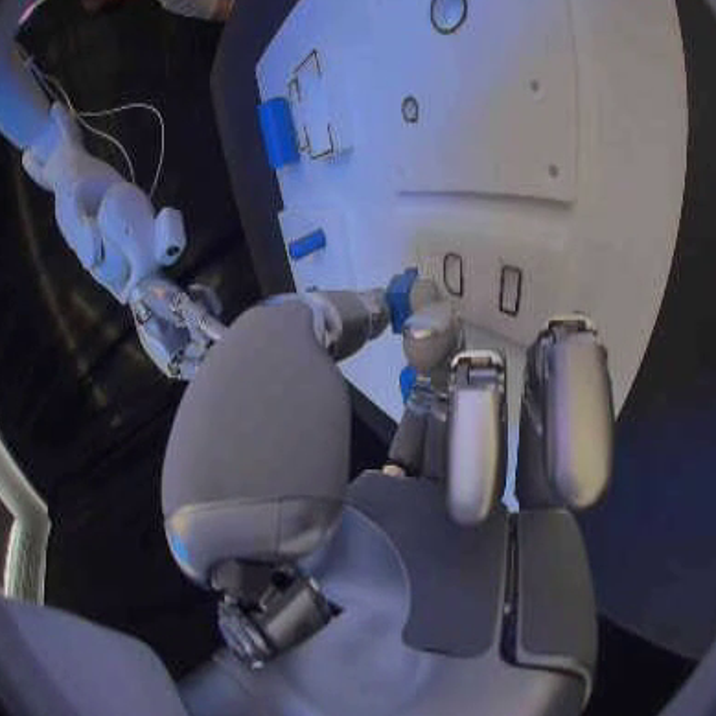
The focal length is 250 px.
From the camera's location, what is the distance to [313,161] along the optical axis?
214 millimetres

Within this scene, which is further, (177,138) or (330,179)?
(177,138)

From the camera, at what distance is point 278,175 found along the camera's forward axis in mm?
286

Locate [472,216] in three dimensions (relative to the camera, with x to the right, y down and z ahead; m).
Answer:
(0.064, -0.063, 0.120)

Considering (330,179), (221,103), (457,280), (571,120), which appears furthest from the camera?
(221,103)

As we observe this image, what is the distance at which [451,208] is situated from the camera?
0.419 ft

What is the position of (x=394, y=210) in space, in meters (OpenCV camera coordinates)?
(0.026, -0.085, 0.164)

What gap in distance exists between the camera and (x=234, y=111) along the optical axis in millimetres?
330

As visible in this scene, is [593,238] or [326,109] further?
[326,109]

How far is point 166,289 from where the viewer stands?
0.26m

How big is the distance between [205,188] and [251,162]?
24.3 cm

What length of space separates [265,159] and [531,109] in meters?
0.35

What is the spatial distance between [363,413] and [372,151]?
1.103 ft

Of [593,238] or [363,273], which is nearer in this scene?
[593,238]

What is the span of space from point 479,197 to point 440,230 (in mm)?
31

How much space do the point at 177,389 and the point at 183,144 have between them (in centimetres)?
96.1

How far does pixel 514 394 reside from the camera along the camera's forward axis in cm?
14.8

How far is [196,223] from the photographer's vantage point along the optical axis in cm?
51.5

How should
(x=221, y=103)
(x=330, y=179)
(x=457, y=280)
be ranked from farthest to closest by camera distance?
1. (x=221, y=103)
2. (x=330, y=179)
3. (x=457, y=280)

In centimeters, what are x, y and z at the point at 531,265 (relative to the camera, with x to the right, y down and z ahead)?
(8.8, -3.6, 10.3)

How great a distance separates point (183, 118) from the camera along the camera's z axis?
40.1 cm

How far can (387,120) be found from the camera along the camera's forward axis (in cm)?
12.9

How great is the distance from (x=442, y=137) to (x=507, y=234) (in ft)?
0.18
